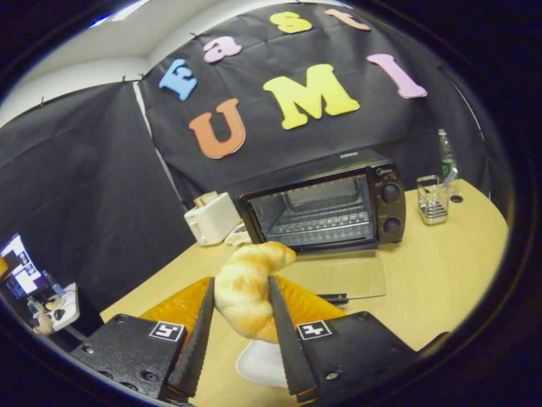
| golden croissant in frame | Yes. |
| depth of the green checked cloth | Not in the image. |
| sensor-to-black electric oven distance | 21.7 in. |
